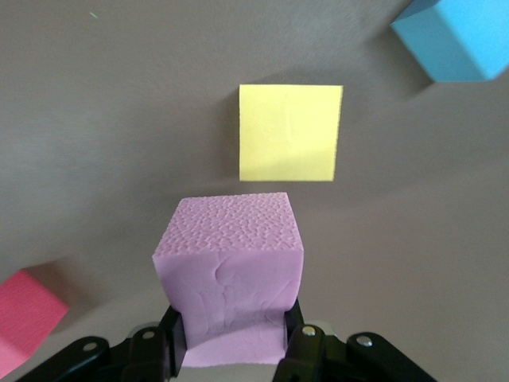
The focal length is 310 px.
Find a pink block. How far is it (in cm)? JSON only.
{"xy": [228, 256], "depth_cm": 12.2}
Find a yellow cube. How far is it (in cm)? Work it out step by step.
Location: (289, 121)
Edges: (240, 132), (337, 132)
Size in the image = 337 − 240 = 97 px
Real size ≈ 5.9 cm
Depth = focal length × real size / size in the image = 310 × 5.9 / 97 = 18.9 cm
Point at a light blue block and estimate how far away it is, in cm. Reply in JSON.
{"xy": [456, 37], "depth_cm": 18.2}
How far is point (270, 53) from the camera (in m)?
0.228
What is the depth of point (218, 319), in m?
0.135
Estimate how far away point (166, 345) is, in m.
0.112
